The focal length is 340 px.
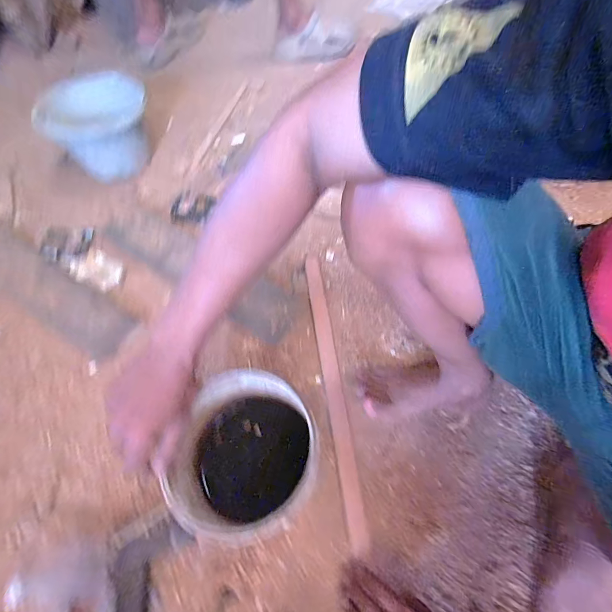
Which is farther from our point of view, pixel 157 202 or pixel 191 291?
pixel 157 202

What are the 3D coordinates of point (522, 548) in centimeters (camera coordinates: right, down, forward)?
(32.4, 36.3, 50.5)

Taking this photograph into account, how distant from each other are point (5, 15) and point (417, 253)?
1.880 meters

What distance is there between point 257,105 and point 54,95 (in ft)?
1.809

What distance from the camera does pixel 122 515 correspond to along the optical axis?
0.520 metres

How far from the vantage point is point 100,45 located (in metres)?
1.459

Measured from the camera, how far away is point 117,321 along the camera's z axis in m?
0.714

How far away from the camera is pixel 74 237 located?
0.847m

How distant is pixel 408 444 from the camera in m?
0.575

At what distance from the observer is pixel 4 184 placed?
0.996 m

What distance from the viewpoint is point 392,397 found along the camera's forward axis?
1.840 ft

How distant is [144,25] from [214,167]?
0.838 m

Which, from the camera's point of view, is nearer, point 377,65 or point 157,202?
point 377,65

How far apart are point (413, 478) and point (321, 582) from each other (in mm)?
204

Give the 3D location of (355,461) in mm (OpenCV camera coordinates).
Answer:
(83, 259, 564)

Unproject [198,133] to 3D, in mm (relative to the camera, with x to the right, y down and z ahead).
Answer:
(-348, -557, 1094)

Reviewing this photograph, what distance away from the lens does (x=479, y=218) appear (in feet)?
0.736

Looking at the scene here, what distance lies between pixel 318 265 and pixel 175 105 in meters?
1.271

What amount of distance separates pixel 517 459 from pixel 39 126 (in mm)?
1257

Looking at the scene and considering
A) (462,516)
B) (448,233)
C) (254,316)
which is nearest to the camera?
(448,233)

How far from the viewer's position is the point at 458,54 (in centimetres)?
17.3

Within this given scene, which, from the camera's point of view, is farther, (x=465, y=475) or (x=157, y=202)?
(x=157, y=202)

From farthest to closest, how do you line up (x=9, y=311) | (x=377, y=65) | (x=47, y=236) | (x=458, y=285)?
(x=47, y=236) > (x=9, y=311) > (x=458, y=285) > (x=377, y=65)
